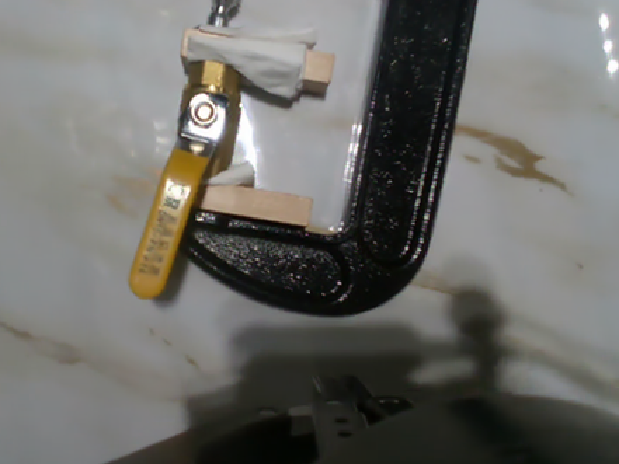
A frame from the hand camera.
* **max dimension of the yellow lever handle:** 6.9 centimetres
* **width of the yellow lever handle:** 1.6 centimetres
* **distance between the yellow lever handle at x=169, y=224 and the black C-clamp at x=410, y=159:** 13.4 centimetres
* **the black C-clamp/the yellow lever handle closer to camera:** The yellow lever handle
